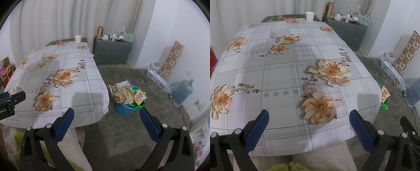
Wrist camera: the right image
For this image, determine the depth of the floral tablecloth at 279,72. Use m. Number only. 0.265
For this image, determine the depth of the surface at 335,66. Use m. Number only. 0.309
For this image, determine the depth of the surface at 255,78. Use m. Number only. 0.241
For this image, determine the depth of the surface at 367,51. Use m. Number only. 1.252
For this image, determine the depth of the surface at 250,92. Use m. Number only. 0.213
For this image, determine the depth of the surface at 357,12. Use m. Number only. 0.904
